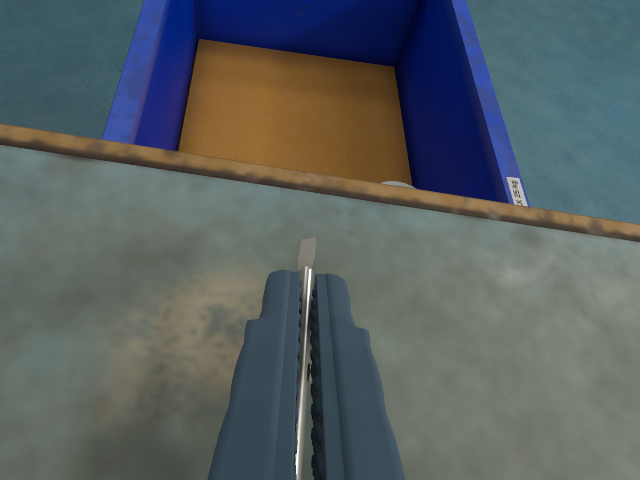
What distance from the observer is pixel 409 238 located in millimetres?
233

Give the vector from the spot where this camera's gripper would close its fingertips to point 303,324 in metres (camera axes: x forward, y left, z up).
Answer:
(-0.006, 0.001, -0.010)

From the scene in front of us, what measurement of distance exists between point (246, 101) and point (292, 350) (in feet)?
2.212

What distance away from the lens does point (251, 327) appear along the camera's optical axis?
123 mm

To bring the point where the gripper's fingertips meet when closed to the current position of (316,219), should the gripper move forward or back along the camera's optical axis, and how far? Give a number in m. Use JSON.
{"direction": "forward", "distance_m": 0.062}

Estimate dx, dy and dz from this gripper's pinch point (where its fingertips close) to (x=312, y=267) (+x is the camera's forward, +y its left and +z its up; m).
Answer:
(0.007, -0.002, 0.009)

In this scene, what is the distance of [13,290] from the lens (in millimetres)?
185

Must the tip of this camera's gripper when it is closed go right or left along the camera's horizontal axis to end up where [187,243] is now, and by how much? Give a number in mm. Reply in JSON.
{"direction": "left", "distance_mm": 54}

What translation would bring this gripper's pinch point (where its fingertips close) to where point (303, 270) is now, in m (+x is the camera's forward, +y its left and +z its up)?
(0.006, 0.001, 0.008)

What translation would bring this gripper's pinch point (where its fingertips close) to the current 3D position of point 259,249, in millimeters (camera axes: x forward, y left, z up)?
(48, 23, 15)

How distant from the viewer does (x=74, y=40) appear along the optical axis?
1.332 m

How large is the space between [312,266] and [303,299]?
1.4 cm

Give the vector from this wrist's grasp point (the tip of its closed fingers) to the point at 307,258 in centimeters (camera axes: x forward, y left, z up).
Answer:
(1.0, 0.0, 1.2)

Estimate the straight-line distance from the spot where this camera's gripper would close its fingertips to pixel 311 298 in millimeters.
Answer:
3

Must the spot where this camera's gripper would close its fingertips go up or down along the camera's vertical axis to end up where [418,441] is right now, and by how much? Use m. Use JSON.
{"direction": "down", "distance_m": 0.060}

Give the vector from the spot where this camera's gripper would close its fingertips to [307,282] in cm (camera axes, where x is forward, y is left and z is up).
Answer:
(0.3, -0.1, 0.4)

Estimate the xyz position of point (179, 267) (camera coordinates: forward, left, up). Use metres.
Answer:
(0.203, 0.061, -0.012)

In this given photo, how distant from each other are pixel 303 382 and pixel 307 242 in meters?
0.055

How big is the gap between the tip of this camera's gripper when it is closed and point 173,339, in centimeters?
6.0

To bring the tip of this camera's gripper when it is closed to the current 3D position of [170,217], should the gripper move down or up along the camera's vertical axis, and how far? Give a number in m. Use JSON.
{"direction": "up", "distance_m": 0.030}
